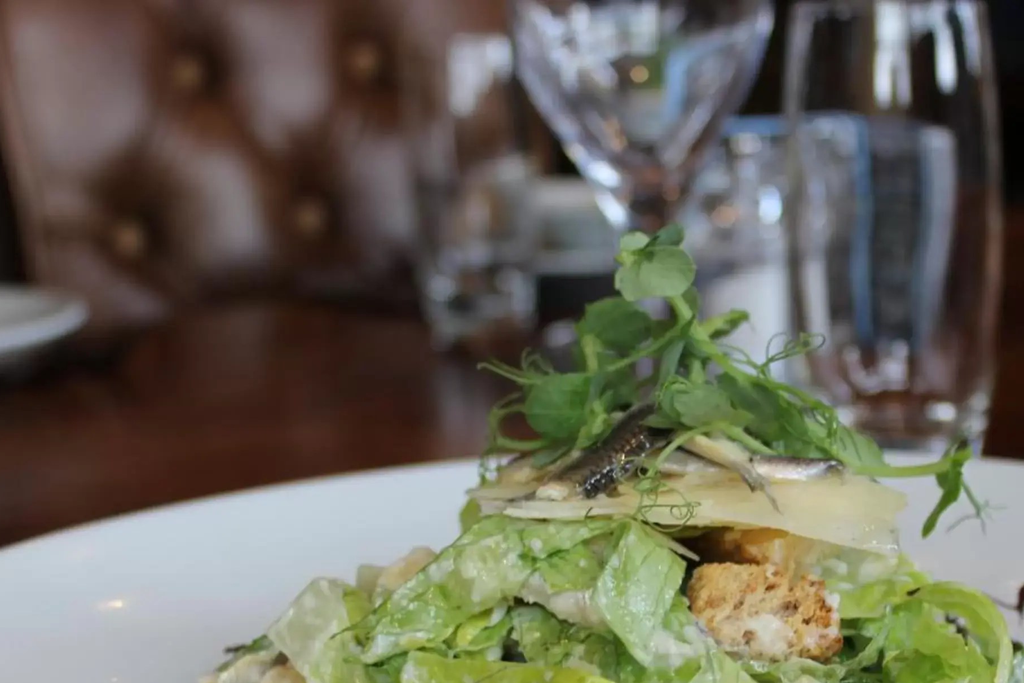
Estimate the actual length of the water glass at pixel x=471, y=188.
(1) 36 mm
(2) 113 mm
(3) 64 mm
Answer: (2) 113 mm
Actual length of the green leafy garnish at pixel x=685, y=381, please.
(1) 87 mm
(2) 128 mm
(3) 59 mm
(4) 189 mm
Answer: (1) 87 mm
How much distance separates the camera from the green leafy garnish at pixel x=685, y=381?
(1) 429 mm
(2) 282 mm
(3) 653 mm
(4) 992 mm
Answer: (1) 429 mm
